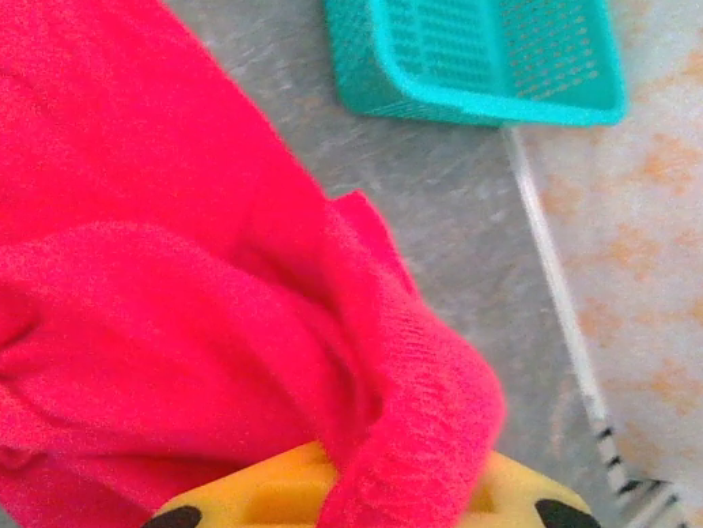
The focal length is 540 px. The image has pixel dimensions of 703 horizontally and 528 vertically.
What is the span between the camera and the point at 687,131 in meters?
0.459

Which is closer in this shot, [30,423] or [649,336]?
[30,423]

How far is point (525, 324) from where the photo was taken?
1.589ft

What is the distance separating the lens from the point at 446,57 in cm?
48.7

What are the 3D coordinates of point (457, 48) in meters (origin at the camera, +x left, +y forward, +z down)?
(-0.101, 0.497, -0.205)

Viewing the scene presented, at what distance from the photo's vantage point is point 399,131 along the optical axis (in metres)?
0.446

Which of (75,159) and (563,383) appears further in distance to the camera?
(563,383)

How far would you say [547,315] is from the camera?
19.74 inches

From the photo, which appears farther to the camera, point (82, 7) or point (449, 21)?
point (449, 21)

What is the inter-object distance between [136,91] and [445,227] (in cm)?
25.9

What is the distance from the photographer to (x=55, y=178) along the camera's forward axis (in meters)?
0.292

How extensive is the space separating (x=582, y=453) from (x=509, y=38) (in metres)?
0.404

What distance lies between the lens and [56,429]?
0.774 feet

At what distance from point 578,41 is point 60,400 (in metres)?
0.477

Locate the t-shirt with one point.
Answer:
(138, 256)

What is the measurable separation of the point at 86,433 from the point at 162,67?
0.227m

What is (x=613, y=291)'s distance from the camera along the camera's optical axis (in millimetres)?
554

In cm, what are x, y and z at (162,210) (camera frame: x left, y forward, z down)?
(11.2, 31.8, -3.2)
